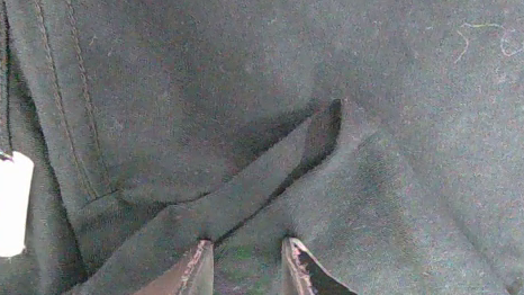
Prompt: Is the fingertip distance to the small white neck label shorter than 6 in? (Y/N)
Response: Y

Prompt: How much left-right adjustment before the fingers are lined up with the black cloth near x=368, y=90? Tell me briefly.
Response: Roughly 1.5 in to the right.

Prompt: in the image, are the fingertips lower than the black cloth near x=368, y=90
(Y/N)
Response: Y.

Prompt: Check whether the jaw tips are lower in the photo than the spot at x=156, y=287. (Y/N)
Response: N.

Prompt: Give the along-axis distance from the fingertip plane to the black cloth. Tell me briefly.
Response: 1.1 in.

